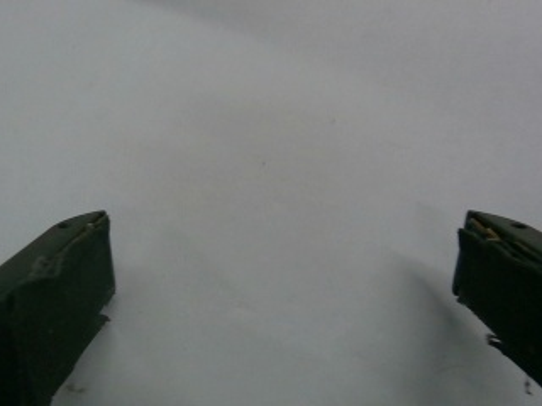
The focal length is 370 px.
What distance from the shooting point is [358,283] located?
111 mm

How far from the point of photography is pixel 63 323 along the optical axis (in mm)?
66

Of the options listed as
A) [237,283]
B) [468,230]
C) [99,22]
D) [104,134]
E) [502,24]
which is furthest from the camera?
[502,24]

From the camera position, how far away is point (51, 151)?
0.124 meters

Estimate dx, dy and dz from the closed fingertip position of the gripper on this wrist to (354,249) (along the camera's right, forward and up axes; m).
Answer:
(0.024, 0.004, -0.008)

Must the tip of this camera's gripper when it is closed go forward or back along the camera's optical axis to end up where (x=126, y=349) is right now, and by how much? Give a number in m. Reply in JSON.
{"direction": "back", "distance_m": 0.017}

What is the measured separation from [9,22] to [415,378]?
0.207 metres

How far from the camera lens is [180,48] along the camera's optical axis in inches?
6.14

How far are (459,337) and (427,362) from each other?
0.012m

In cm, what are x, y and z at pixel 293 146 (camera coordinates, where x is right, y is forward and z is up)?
(0.8, 13.5, 2.1)

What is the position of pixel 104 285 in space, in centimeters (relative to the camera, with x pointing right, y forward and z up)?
(-3.7, 8.0, -1.8)

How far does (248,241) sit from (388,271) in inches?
1.73

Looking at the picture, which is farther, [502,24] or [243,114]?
[502,24]

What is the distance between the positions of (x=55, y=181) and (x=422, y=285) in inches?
4.79

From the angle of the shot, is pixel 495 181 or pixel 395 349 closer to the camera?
pixel 395 349

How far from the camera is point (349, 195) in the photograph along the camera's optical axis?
0.416ft

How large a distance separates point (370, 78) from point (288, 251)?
87 mm

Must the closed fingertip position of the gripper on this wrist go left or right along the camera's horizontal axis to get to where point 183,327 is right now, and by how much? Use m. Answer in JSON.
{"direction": "left", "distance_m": 0.026}

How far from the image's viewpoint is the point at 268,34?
6.51 inches

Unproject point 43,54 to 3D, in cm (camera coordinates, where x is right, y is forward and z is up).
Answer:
(-9.5, 14.7, 6.2)

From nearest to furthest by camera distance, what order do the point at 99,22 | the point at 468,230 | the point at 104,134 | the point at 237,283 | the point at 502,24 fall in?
the point at 468,230 → the point at 237,283 → the point at 104,134 → the point at 99,22 → the point at 502,24

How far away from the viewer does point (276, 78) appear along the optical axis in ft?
0.497

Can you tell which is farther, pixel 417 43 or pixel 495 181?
pixel 417 43

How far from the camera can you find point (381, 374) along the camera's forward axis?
9.9 cm

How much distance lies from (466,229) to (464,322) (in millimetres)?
35

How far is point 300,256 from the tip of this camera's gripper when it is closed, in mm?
12

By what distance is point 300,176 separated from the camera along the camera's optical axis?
12.8 cm
